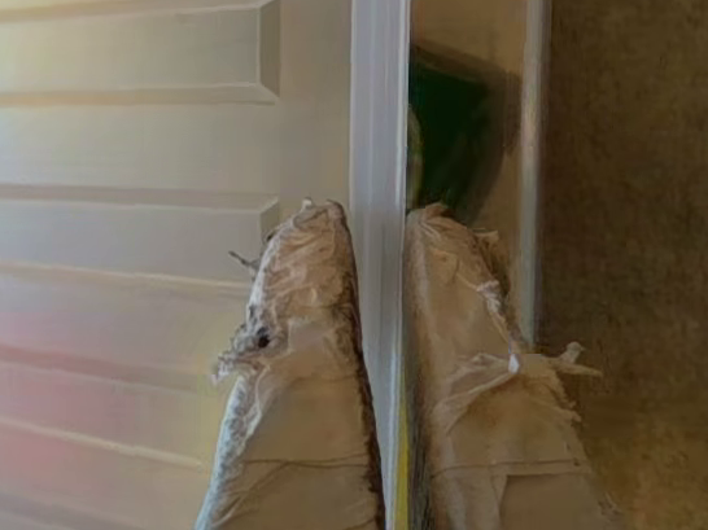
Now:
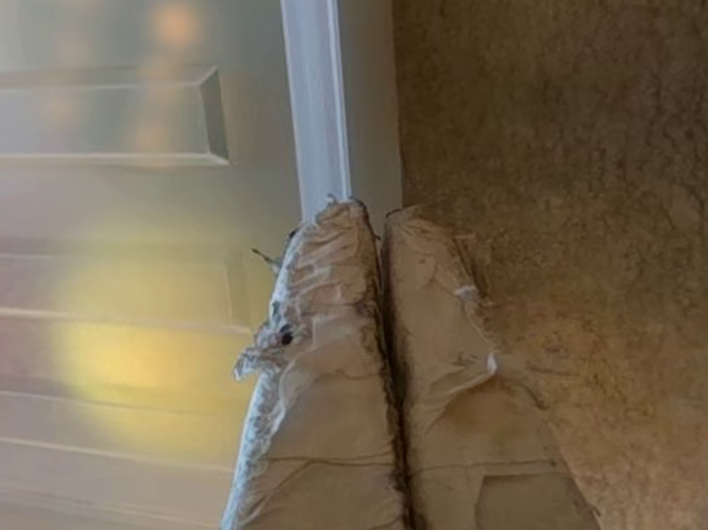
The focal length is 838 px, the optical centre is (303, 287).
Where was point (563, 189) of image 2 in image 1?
[700, 313]
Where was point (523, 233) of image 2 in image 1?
[656, 353]
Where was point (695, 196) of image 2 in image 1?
out of view
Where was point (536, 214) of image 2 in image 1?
[671, 335]
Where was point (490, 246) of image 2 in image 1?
[623, 363]
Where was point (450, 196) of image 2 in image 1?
[587, 311]
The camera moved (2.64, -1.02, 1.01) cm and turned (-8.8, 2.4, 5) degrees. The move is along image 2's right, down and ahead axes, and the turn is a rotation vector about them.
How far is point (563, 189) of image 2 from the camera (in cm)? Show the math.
In image 1: (700, 313)
Lens distortion: small
Corrected for the turn = (700, 313) rotated by (8.8, -2.4, -5) degrees = (657, 152)
Shift in x = 657 − 563 = 94 px
Pixels from centre = 657 − 303 = 354 px
Depth = (focal length × move right − pixels from centre × move ahead) / shift = (838 × 2.64 − 354 × 1.01) / 94 = (2212.32 − 357.54) / 94 = 1854.78 / 94 = 19.7 cm
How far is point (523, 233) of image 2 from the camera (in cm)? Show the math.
In image 1: (656, 353)
Lens distortion: small
Corrected for the turn = (656, 353) rotated by (8.8, -2.4, -5) degrees = (615, 195)
Shift in x = 615 − 523 = 92 px
Pixels from centre = 615 − 303 = 312 px
Depth = (focal length × move right − pixels from centre × move ahead) / shift = (838 × 2.64 − 312 × 1.01) / 92 = (2212.32 − 315.12) / 92 = 1897.2 / 92 = 20.6 cm
